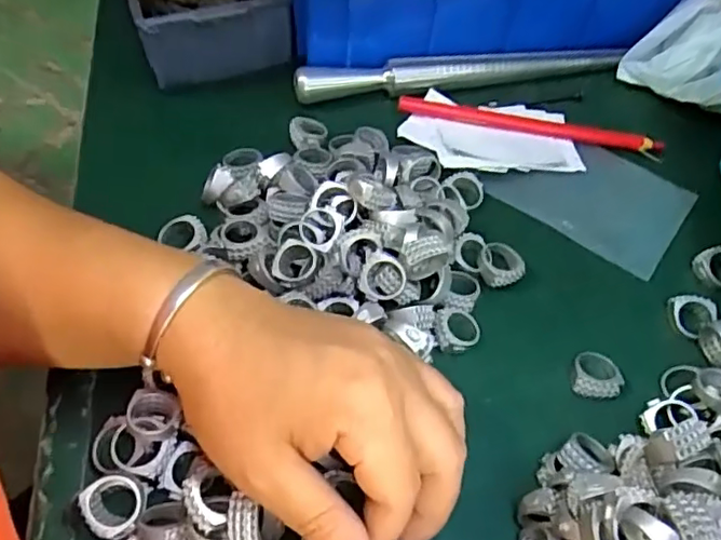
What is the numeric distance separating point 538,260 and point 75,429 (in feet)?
0.80

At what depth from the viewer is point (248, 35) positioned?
0.41 metres

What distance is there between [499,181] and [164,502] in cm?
24.4

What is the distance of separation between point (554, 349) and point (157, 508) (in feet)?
0.65

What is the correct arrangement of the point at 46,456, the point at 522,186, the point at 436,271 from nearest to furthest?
the point at 46,456 < the point at 436,271 < the point at 522,186

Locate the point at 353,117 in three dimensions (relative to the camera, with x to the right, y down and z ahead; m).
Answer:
(-0.005, -0.100, 0.424)

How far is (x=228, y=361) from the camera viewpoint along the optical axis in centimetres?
22.1

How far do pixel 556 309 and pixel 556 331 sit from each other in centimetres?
1.3

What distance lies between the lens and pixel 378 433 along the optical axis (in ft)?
0.71

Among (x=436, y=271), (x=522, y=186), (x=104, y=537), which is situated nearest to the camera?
(x=104, y=537)

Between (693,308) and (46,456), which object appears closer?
(46,456)

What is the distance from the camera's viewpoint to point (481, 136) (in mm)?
395

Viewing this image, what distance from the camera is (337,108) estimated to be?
0.42 meters

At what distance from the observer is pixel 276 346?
0.23 meters

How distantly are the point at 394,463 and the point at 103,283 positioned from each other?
0.12 metres

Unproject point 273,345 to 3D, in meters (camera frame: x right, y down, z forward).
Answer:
(-0.030, 0.026, 0.225)

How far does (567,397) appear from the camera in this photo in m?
0.31

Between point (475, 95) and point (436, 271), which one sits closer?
point (436, 271)

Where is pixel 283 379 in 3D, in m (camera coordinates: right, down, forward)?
(-0.026, 0.037, 0.218)

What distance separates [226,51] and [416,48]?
12.3 cm

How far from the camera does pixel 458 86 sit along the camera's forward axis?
422 millimetres

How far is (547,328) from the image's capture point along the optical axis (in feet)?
1.08

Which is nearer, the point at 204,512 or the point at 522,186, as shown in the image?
the point at 204,512
